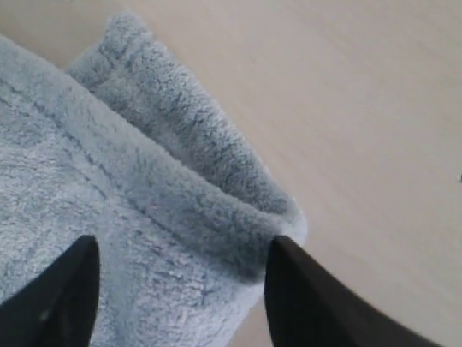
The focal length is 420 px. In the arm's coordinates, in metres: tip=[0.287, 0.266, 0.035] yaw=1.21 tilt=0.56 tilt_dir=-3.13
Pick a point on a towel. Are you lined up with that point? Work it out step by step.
Towel: at (115, 149)
Going straight down, the gripper lands at: (201, 257)
Error right in the picture ≈ -0.034 m
Error up in the picture ≈ 0.040 m
Picture right, in the arm's axes = (cos(yaw), sin(yaw)) = (cos(1.21), sin(1.21)) = (0.353, 0.936)
Picture up, in the arm's axes = (-sin(yaw), cos(yaw)) = (-0.936, 0.353)
Move = error right * picture right + error up * picture up = -0.034 * (0.353, 0.936) + 0.040 * (-0.936, 0.353) = (-0.049, -0.018) m
New position = tip + move = (0.287, 0.266) + (-0.049, -0.018) = (0.238, 0.248) m
Length of the move = sqrt((-0.049)^2 + (-0.018)^2) = 0.052 m
Lined up (within 0.02 m)? 0.052 >= 0.02, so no
